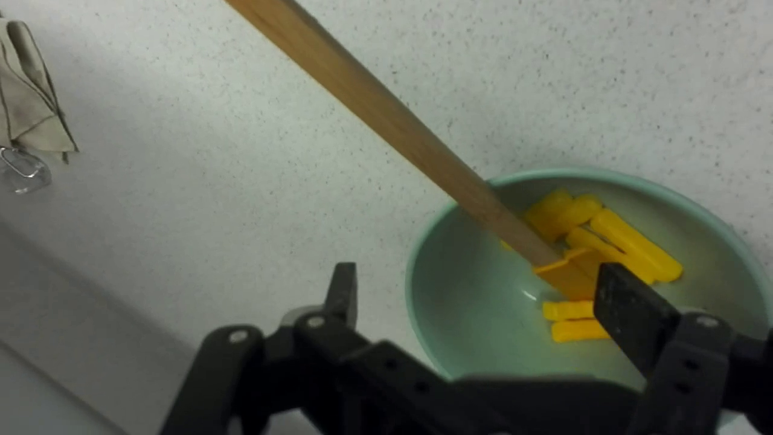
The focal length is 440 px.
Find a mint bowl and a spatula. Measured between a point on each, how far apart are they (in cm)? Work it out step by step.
Mint bowl: at (459, 321), depth ~ 26.9 cm
Spatula: at (434, 157), depth ~ 17.2 cm
Offset in the image plane ~ 9.0 cm
Depth offset = 26.9 - 17.2 = 9.7 cm
Straight-line distance = sqrt(offset in the image plane**2 + depth offset**2) = sqrt(9.0**2 + 9.7**2) = 13.2 cm
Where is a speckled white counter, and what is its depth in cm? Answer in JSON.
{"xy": [241, 200], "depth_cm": 40.6}
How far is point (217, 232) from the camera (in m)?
0.44
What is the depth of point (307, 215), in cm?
38.0
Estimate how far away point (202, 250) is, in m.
0.47
